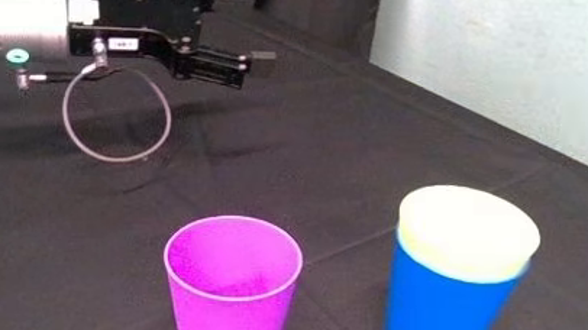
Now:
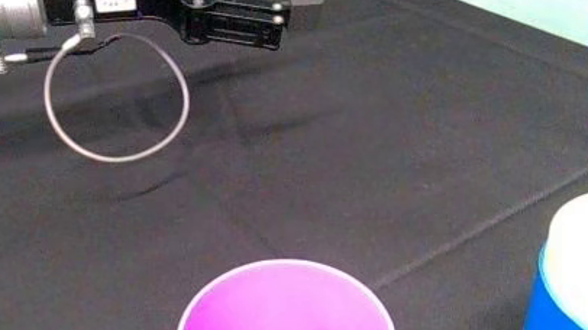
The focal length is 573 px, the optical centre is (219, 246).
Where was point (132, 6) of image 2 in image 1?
[135, 47]
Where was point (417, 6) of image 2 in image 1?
[355, 72]
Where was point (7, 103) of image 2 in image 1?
[16, 117]
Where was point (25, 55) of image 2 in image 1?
[45, 76]
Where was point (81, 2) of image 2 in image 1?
[98, 40]
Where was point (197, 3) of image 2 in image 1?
[184, 49]
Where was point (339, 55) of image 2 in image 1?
[290, 104]
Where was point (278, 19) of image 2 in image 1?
[242, 66]
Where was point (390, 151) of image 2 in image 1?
[322, 176]
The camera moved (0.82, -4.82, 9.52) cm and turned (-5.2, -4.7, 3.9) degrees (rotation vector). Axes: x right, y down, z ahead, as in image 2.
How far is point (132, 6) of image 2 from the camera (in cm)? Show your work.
Match in image 1: (135, 47)
Lens distortion: small
With the camera's turn undone = (135, 47) rotated by (5.2, 4.7, -3.9) degrees = (165, -6)
Shift in x = 165 − 132 = 33 px
Pixels from centre = 165 − 219 = -54 px
Depth = (focal length × move right − pixels from centre × move ahead) / shift = (573 × 0.82 − (-54) × 9.52) / 33 = (469.86 − (-514.08)) / 33 = 983.94 / 33 = 29.8 cm
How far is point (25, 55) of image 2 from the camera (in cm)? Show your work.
Match in image 1: (45, 76)
Lens distortion: small
With the camera's turn undone = (45, 76) rotated by (5.2, 4.7, -3.9) degrees = (78, 33)
Shift in x = 78 − 25 = 53 px
Pixels from centre = 78 − 219 = -141 px
Depth = (focal length × move right − pixels from centre × move ahead) / shift = (573 × 0.82 − (-141) × 9.52) / 53 = (469.86 − (-1342.32)) / 53 = 1812.18 / 53 = 34.2 cm
